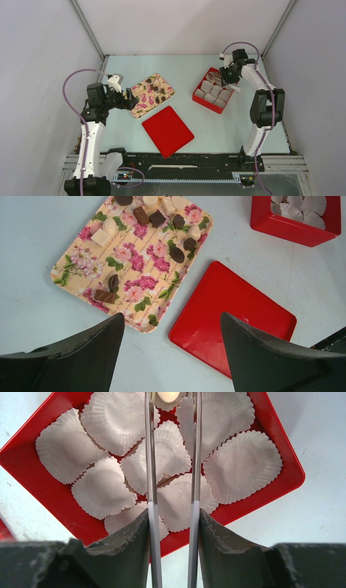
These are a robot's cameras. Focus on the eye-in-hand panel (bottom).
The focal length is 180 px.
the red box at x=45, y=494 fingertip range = 16.2 cm
